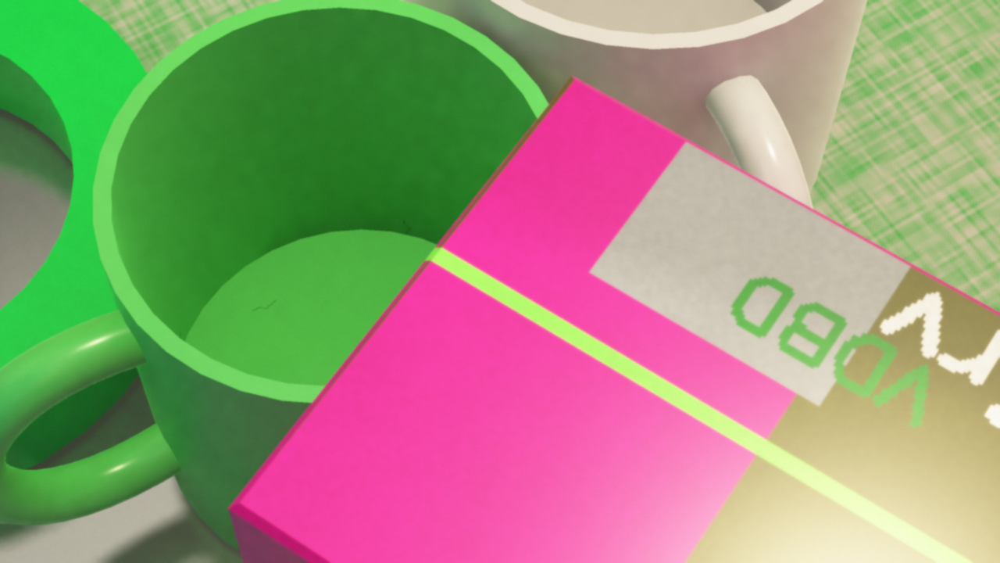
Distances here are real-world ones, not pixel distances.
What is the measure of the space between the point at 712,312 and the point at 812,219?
1.4cm

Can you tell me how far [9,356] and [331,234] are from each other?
72mm

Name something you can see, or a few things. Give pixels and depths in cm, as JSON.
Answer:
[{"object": "mug", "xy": [262, 235], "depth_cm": 39.8}]

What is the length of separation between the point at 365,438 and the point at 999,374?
0.189 ft

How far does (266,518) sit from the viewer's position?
17.3 cm

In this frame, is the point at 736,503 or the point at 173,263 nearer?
the point at 736,503

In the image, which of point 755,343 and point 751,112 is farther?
point 751,112

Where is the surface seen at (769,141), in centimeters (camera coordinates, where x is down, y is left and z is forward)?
(-2.3, -4.5, 33.3)

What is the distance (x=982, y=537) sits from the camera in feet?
0.567

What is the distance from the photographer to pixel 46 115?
41.3cm

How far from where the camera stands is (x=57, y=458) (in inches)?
15.32

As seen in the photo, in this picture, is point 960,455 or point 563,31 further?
point 563,31

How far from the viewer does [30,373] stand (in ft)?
1.044

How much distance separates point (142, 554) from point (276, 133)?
84 millimetres

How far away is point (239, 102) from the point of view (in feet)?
1.172

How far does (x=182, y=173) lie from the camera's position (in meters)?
0.359

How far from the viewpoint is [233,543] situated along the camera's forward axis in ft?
1.235

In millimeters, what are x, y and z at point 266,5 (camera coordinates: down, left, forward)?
(-47, 40, 342)
